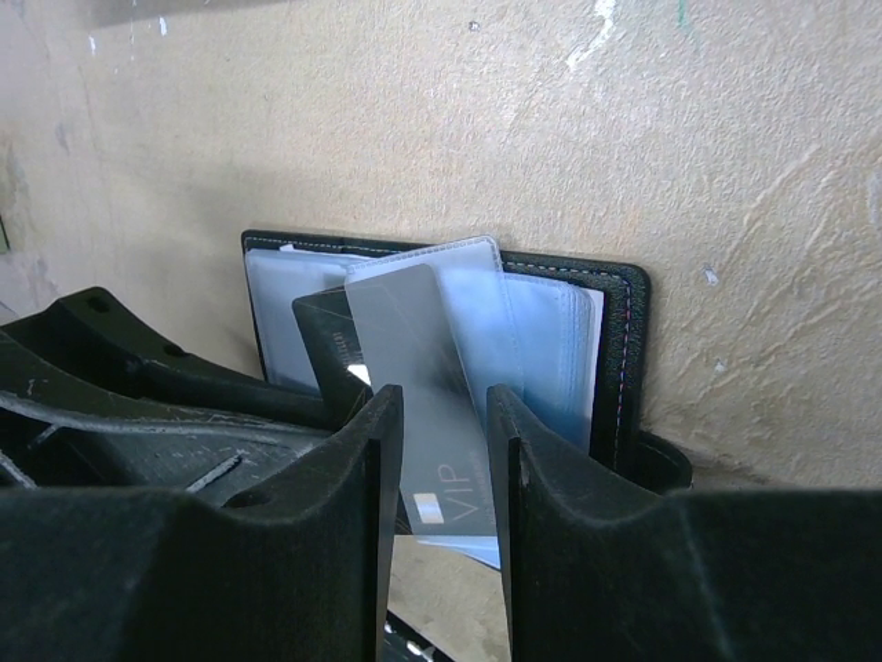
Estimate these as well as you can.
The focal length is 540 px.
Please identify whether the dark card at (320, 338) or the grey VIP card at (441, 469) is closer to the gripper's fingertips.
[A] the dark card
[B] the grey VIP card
[B]
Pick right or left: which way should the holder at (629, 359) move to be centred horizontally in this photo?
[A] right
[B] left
[B]
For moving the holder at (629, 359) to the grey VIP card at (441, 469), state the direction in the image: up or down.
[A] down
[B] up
[A]
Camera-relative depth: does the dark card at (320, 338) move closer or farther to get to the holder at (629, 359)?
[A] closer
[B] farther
[A]
